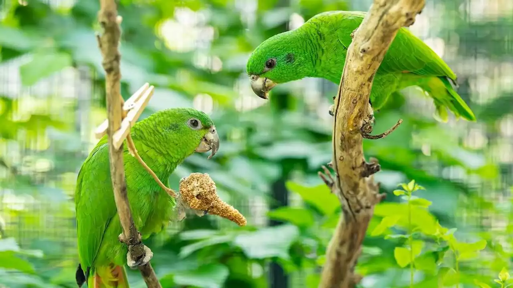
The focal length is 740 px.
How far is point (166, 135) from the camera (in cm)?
87.1
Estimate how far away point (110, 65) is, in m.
0.65
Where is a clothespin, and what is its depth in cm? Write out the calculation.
Pixel: (130, 113)
Edge pixels: (99, 138), (152, 85)
Size in the image = √((152 − 99)² + (138 − 85)²) = 75 px
True size ≈ 7.1 cm
Distance from the camera = focal length × true size ÷ size in the image = 740 × 7.1 ÷ 75 = 70.1 cm
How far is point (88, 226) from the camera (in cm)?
84.0
